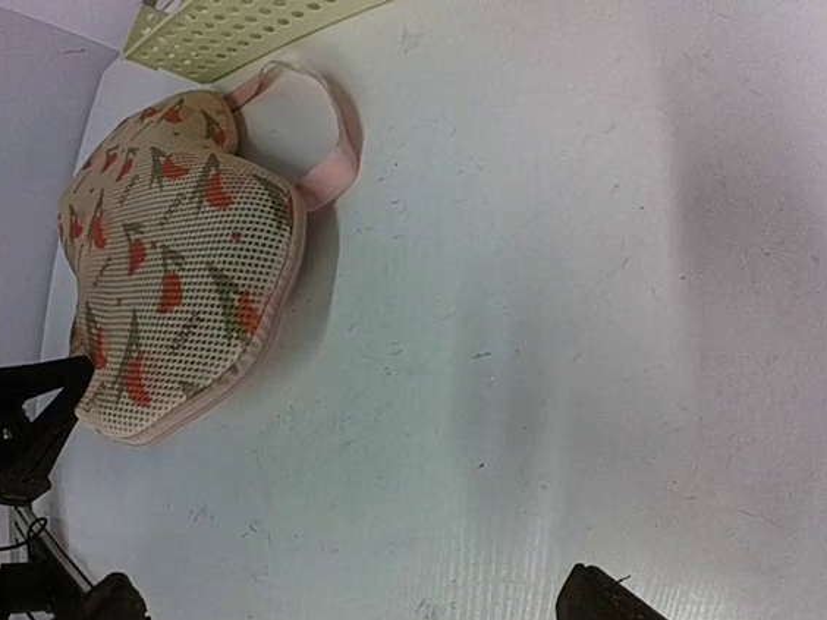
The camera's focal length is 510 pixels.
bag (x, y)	(179, 286)
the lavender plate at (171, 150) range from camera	Lavender plate not found
